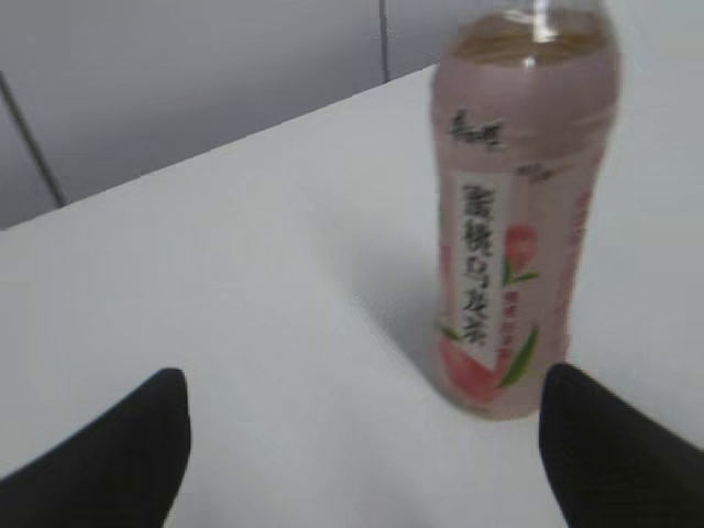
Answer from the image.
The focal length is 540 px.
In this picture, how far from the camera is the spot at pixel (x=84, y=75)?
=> 466 millimetres.
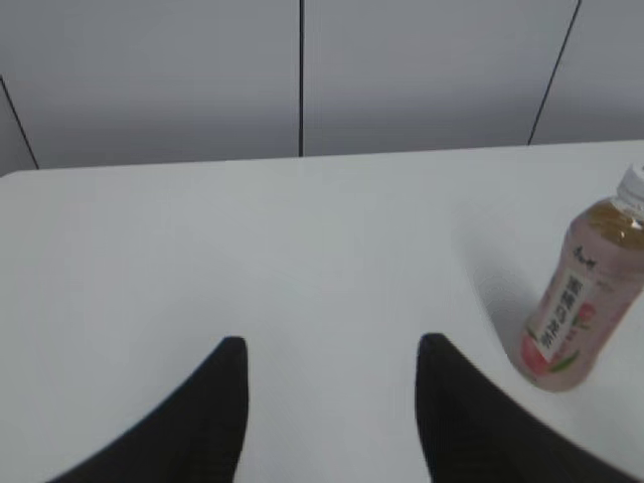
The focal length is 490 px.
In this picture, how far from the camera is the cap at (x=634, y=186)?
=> 307 millimetres.
